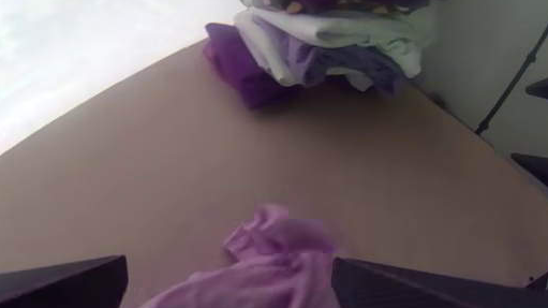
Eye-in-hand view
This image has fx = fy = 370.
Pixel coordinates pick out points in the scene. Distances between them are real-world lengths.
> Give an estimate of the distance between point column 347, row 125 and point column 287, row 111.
approx 0.092 m
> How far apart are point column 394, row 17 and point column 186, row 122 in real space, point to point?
roughly 0.333 m
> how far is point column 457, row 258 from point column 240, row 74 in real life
Straight line: 0.382 m.
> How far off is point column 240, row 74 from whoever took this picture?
That's 0.500 m.
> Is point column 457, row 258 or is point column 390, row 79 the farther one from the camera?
Point column 390, row 79 is farther.
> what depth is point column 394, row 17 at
Looks like 0.495 m.
